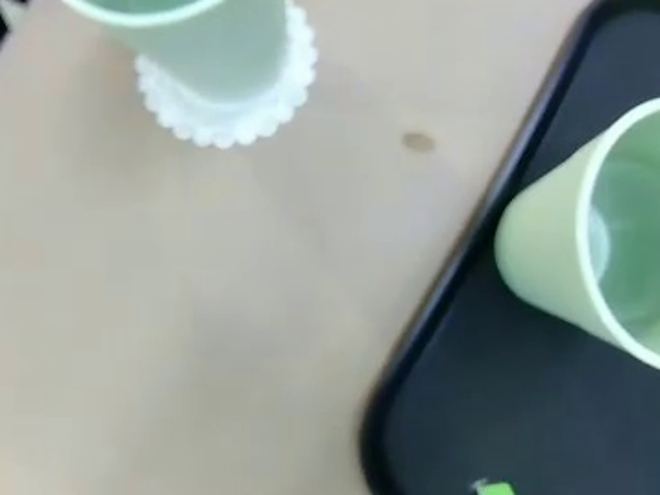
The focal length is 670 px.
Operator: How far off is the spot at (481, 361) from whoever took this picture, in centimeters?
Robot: around 35.1 cm
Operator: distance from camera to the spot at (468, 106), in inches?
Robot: around 14.0 in
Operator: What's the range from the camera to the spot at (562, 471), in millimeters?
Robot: around 350 mm
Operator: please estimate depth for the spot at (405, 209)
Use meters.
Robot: around 0.355 m
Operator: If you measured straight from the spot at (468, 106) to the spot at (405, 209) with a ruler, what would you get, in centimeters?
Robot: around 6.6 cm
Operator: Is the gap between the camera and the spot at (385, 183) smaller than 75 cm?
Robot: yes
